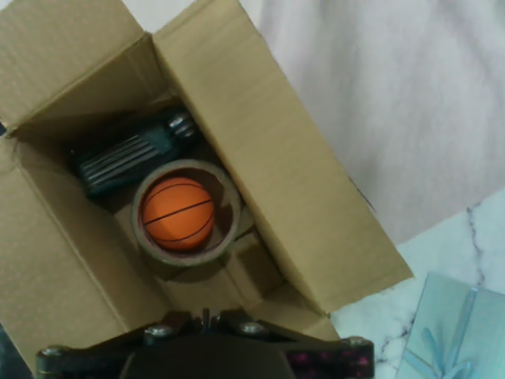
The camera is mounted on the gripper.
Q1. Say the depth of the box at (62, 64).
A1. Roughly 29.1 centimetres.

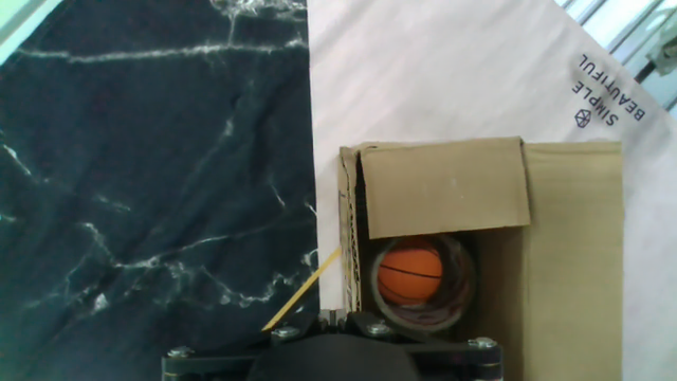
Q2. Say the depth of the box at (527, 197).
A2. Roughly 30.7 centimetres.

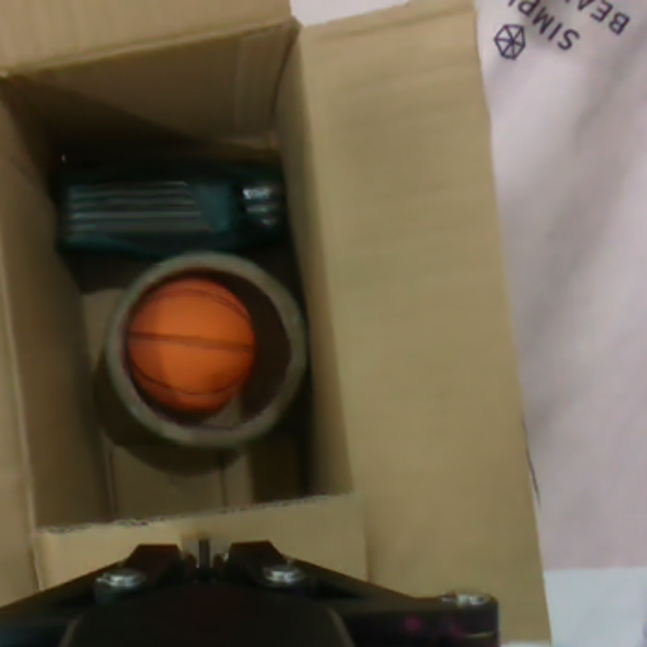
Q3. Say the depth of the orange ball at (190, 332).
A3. Roughly 36.0 centimetres.

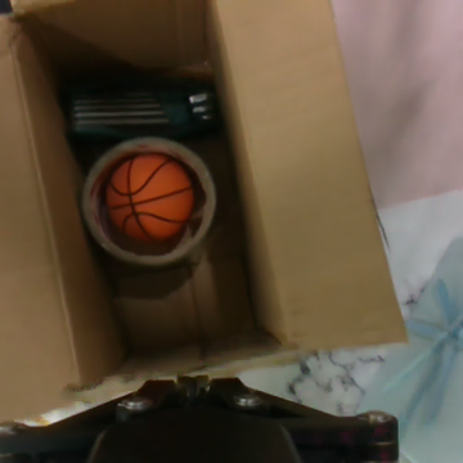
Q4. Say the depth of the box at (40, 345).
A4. Roughly 28.1 centimetres.

